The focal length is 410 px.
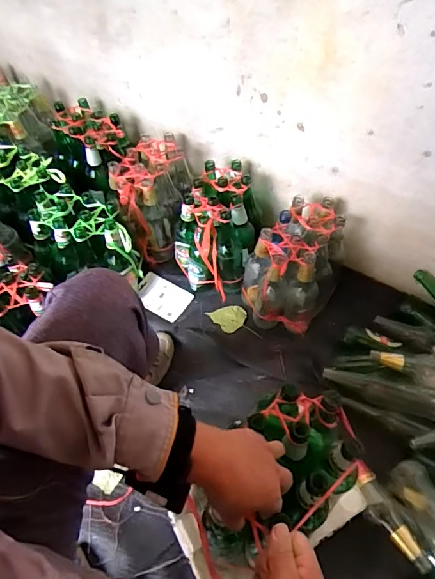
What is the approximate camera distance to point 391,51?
2.437ft

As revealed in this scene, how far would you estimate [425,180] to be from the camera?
34.51 inches

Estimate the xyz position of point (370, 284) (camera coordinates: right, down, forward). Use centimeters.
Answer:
(41.3, -1.3, 111.4)

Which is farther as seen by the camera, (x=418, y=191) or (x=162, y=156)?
(x=162, y=156)

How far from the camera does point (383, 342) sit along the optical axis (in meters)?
0.99

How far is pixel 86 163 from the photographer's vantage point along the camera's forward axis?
1145mm

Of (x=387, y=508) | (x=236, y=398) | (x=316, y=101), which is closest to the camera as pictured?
(x=387, y=508)

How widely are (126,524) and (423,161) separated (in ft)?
3.09

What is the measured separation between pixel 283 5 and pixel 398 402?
2.739 ft

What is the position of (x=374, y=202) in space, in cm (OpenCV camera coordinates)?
(37.3, -20.6, 98.0)

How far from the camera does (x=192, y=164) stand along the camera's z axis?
3.925 feet

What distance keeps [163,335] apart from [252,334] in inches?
8.98

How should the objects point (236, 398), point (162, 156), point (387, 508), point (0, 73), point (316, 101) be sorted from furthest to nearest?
point (0, 73) → point (162, 156) → point (236, 398) → point (316, 101) → point (387, 508)

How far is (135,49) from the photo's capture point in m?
1.04

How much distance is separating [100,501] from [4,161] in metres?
0.86

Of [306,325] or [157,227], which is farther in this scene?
[157,227]

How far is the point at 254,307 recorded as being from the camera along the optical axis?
1075mm

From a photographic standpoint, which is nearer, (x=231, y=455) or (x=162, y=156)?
(x=231, y=455)

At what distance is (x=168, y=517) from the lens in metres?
0.82

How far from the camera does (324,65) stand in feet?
2.69

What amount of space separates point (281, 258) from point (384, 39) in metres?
0.44

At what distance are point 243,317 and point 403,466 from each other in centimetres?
50.4

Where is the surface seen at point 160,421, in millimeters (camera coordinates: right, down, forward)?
(-57, 134, 420)
